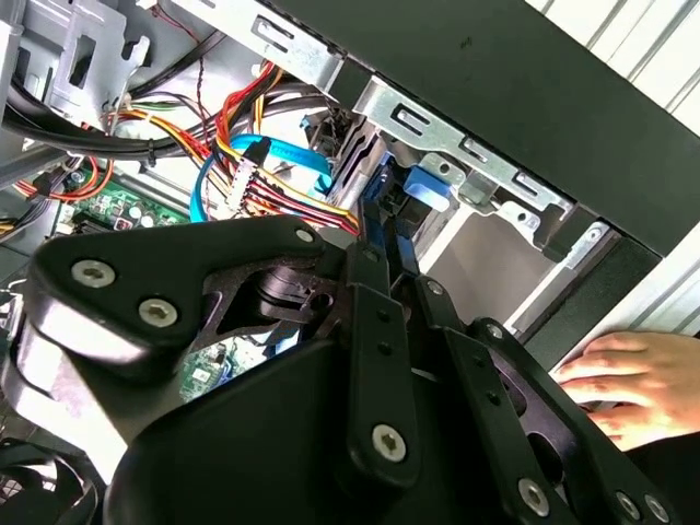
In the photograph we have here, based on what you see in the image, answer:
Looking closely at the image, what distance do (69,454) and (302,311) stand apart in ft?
1.177

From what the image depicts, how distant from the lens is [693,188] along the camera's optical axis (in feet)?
0.463

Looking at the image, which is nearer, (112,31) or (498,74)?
(498,74)

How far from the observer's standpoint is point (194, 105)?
10.67 inches

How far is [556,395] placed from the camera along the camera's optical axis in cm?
10.3

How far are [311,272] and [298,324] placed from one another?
0.017m

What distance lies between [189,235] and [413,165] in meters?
0.090

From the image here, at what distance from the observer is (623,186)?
140mm

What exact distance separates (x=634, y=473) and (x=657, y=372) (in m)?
0.349

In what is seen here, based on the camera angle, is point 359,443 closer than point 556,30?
Yes

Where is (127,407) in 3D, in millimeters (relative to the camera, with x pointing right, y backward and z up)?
(-34, -65, -22)

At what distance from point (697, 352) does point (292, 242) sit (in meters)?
0.430

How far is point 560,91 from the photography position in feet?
0.414

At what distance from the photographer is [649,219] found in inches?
5.74

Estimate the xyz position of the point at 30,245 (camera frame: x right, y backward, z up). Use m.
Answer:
(-0.243, -0.327, 0.011)

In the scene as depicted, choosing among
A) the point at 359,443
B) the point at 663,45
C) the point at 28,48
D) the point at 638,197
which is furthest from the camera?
the point at 663,45

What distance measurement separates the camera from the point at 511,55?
12.1 centimetres

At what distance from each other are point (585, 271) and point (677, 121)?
0.055 meters

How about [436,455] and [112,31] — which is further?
[112,31]

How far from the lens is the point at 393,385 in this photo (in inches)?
2.99

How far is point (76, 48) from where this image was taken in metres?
0.217

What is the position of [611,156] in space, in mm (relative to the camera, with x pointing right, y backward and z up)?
(84, -136, 33)

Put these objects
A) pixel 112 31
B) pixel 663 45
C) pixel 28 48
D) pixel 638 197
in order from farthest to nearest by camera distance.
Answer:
pixel 663 45
pixel 28 48
pixel 112 31
pixel 638 197
